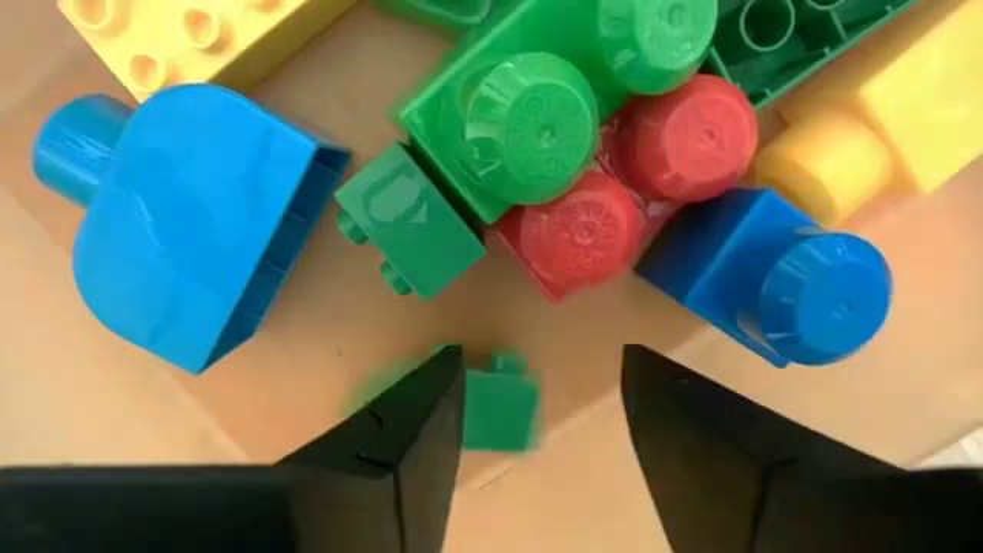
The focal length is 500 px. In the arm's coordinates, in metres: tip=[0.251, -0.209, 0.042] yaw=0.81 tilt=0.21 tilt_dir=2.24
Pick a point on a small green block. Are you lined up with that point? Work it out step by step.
Small green block: at (499, 410)
Going straight down, the gripper lands at: (524, 320)
Error right in the image ≈ -0.008 m
Error up in the image ≈ -0.022 m
Image right, in the arm's axes = (cos(yaw), sin(yaw)) = (cos(0.81), sin(0.81)) = (0.689, 0.724)
Image up, in the arm's axes = (-sin(yaw), cos(yaw)) = (-0.724, 0.689)
Move = error right * image right + error up * image up = -0.008 * (0.689, 0.724) + (-0.022) * (-0.724, 0.689) = (0.010, -0.021) m
New position = tip + move = (0.251, -0.209) + (0.010, -0.021) = (0.261, -0.230) m
Distance to move = sqrt(0.010^2 + (-0.021)^2) = 0.023 m
Lined up (within 0.02 m)? 0.023 >= 0.02, so no
